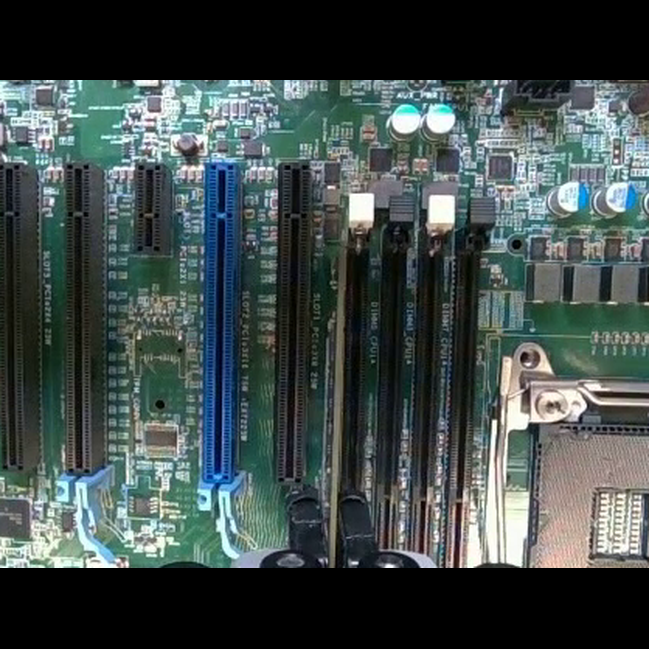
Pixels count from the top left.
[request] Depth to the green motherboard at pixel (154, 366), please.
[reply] 17.9 centimetres.
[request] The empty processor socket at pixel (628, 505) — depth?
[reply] 17.9 centimetres.
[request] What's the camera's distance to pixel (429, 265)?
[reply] 17.3 centimetres.
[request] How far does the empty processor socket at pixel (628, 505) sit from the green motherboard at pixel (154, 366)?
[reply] 14.2 centimetres.
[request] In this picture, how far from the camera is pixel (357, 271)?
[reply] 17.5 centimetres.
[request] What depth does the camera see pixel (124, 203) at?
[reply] 17.7 centimetres.
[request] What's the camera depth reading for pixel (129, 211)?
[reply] 17.7 centimetres.
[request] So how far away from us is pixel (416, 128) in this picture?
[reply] 17.0 centimetres.
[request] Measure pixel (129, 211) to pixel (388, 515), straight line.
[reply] 11.7 centimetres.
